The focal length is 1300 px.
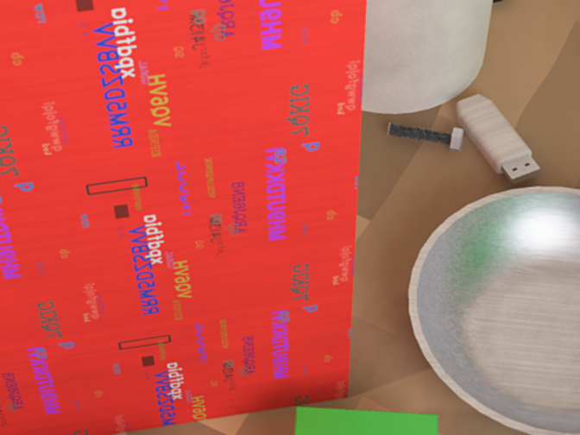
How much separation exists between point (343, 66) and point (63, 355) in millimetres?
154

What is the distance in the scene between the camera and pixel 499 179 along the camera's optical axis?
56.7cm

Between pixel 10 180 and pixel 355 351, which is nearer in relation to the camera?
pixel 10 180

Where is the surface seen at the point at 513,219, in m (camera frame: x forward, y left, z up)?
(0.530, -0.090, -0.001)

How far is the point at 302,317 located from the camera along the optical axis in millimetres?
451

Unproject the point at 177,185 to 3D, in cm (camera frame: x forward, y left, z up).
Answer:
(38.5, 3.3, 1.0)

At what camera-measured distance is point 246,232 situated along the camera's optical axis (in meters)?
0.41

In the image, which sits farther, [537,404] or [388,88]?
[388,88]

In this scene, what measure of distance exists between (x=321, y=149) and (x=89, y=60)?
0.08 metres

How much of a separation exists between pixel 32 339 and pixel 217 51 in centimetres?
13.9

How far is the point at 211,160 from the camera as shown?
0.38 meters

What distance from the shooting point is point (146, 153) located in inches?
14.63

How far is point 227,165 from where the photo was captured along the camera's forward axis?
0.38m

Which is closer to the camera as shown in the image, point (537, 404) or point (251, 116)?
point (251, 116)

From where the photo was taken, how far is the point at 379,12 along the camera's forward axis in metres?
0.55

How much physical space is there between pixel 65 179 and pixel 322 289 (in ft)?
0.35

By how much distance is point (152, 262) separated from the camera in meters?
0.41

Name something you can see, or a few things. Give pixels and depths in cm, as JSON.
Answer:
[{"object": "plug", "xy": [495, 138], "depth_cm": 57.0}, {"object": "bowl", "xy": [540, 310], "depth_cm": 52.0}, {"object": "bolt", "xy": [429, 135], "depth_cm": 57.6}]
